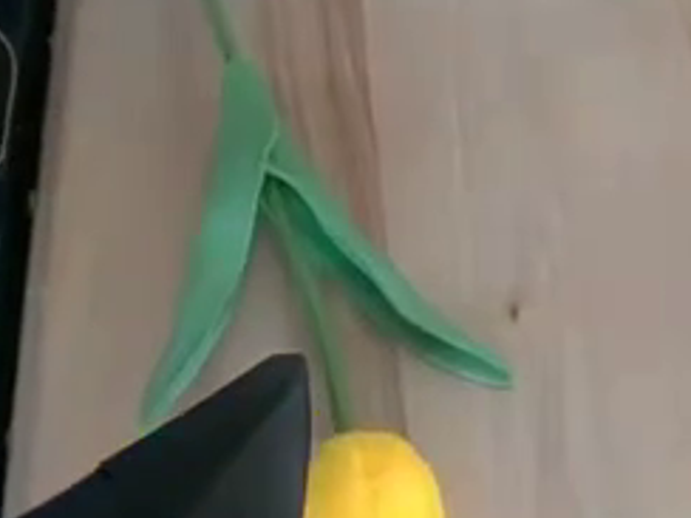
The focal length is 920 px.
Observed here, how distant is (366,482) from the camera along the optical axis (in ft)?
0.613

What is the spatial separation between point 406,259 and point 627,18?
104 mm

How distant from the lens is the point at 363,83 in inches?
10.77

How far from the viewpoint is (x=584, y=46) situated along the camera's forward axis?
26.7 centimetres

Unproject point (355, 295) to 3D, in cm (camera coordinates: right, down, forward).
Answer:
(0.3, 0.9, 24.0)

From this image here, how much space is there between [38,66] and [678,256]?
0.647 ft

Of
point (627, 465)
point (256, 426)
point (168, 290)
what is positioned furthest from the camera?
point (168, 290)

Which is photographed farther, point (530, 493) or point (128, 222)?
point (128, 222)

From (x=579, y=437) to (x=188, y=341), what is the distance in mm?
101

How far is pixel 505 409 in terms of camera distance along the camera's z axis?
0.220 m

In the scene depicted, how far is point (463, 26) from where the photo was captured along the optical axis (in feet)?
0.911

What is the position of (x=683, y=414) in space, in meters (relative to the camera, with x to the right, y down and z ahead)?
(0.081, 0.037, 0.212)

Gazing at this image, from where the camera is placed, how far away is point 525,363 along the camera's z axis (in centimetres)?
22.5

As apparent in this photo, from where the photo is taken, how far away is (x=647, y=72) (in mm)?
259

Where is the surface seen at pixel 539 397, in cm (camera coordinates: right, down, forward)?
(4.8, 3.4, 22.0)

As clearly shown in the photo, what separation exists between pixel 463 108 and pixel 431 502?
0.120 meters

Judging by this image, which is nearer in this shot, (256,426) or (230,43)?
(256,426)

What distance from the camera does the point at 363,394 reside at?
0.227m

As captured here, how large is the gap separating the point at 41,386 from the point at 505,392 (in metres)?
0.118

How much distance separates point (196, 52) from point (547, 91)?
0.359 feet

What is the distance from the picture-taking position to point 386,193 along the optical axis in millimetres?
254

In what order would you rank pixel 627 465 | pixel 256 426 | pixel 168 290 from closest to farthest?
pixel 256 426
pixel 627 465
pixel 168 290
